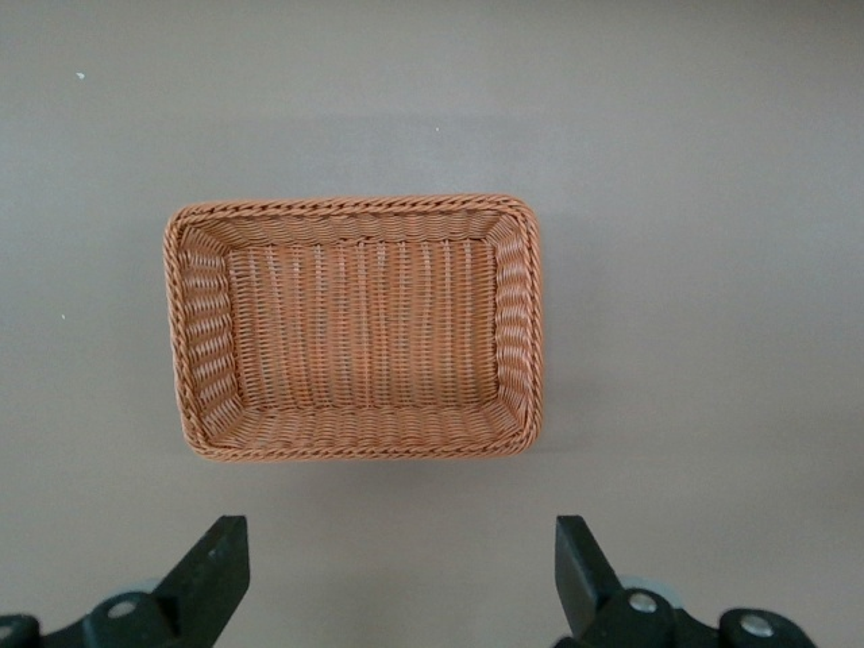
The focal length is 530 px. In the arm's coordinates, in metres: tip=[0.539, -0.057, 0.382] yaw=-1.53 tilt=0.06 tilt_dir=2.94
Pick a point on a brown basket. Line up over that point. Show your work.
Brown basket: at (346, 327)
Going straight down, the gripper lands at: (431, 335)
Gap right in the image: about -0.090 m
Gap up in the image: about 0.011 m
Image right, in the arm's axes = (cos(yaw), sin(yaw)) = (cos(-1.53), sin(-1.53)) = (0.041, -0.999)
Image up, in the arm's axes = (-sin(yaw), cos(yaw)) = (0.999, 0.041)
Move = gap right * image right + gap up * image up = -0.090 * (0.041, -0.999) + 0.011 * (0.999, 0.041) = (0.007, 0.090) m
Goal = tip + move = (0.539, -0.057) + (0.007, 0.090) = (0.546, 0.033) m
Length of the move = sqrt(0.007^2 + 0.090^2) = 0.090 m
Already lined up (within 0.02 m)? 0.090 >= 0.02, so no
